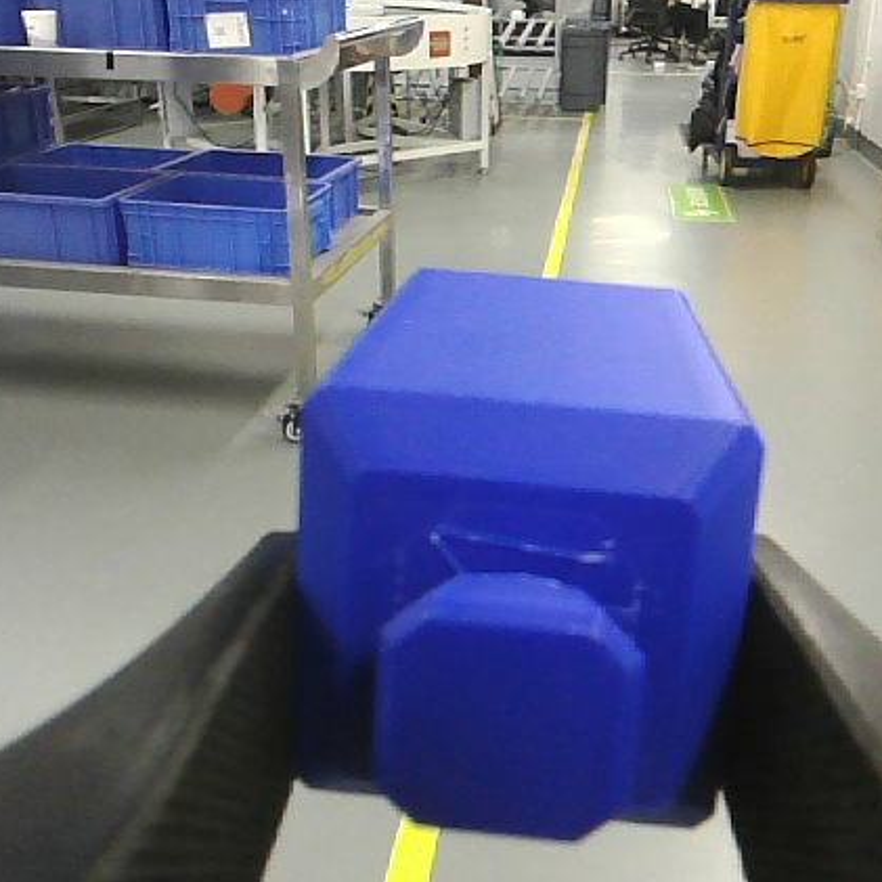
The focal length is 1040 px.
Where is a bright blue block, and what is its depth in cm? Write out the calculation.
Location: (533, 489)
Endpoints: (299, 536), (754, 577)
Apparent size = √((754 − 299)² + (577 − 536)²) = 457 px
Physical size ≈ 4.7 cm
Depth = focal length × physical size ÷ apparent size = 1040 × 4.7 ÷ 457 = 10.7 cm
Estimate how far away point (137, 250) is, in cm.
242.3
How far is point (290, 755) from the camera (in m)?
0.10
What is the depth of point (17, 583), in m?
1.91
